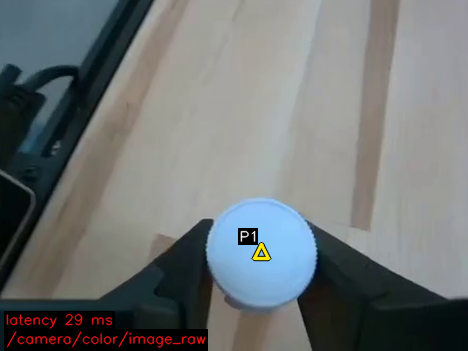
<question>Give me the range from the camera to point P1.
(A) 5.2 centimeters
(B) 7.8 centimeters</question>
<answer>(B) 7.8 centimeters</answer>
